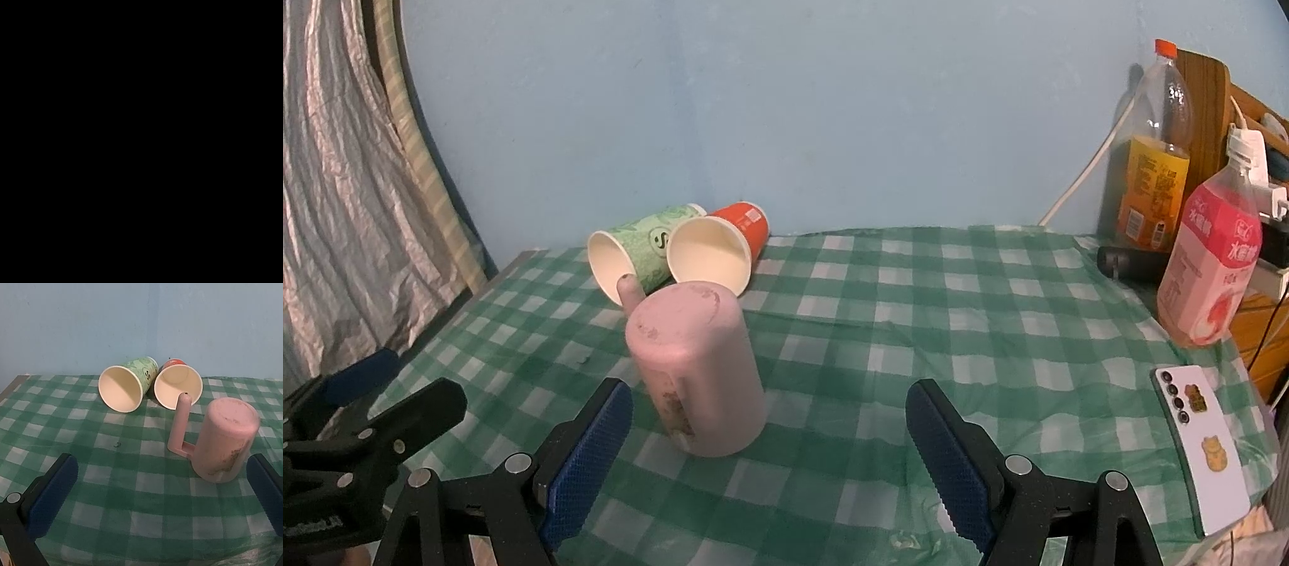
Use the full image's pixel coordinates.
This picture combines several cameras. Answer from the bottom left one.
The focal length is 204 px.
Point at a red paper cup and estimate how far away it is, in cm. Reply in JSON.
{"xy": [178, 384], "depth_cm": 42.1}
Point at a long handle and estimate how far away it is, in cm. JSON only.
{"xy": [181, 425], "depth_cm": 27.0}
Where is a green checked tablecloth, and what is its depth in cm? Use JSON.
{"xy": [109, 490], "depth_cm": 22.9}
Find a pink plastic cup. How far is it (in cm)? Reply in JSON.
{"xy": [223, 440], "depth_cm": 21.5}
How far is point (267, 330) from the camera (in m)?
0.454
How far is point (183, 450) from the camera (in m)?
0.289
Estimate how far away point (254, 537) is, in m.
0.176
